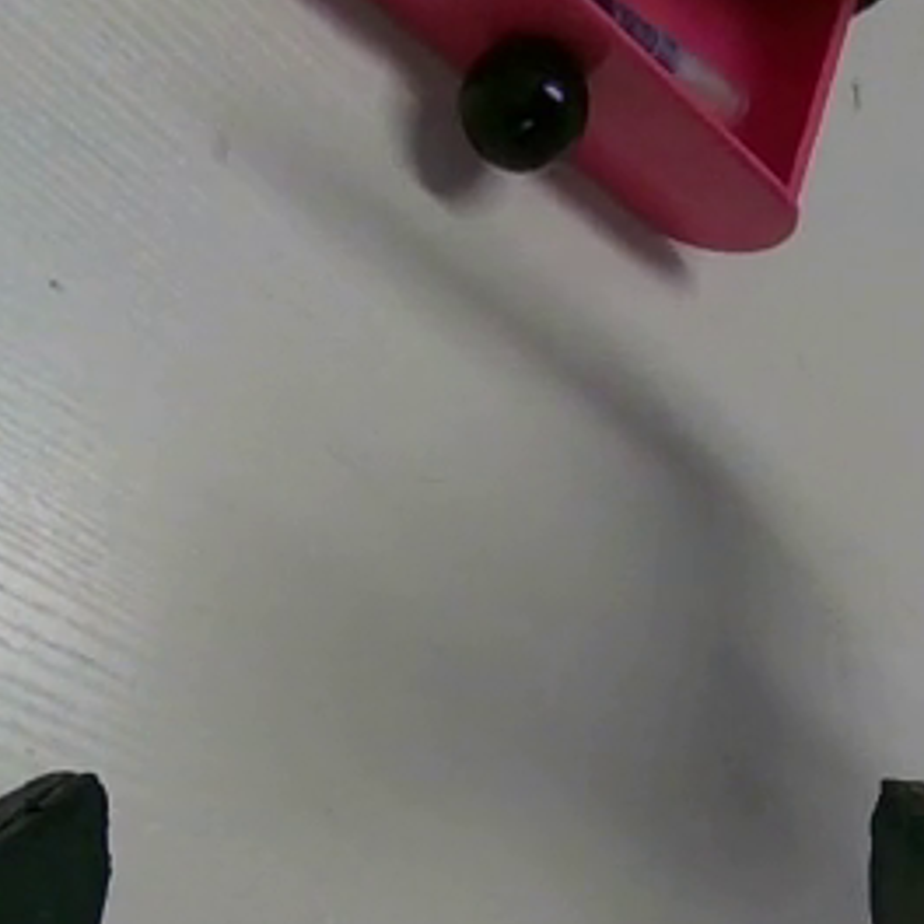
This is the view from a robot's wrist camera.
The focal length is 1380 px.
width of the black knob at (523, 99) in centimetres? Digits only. 2.9
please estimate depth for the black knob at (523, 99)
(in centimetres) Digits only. 31.3
